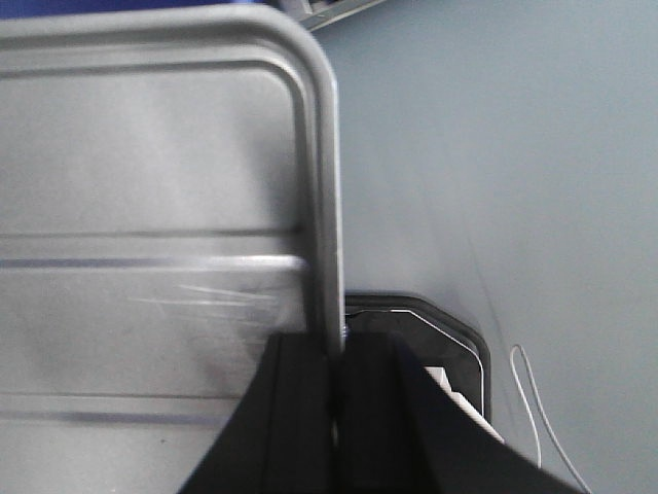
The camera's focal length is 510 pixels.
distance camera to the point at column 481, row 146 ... 92.5 centimeters
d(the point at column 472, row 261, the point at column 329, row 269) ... 92.5 centimeters
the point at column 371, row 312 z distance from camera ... 108.2 centimeters
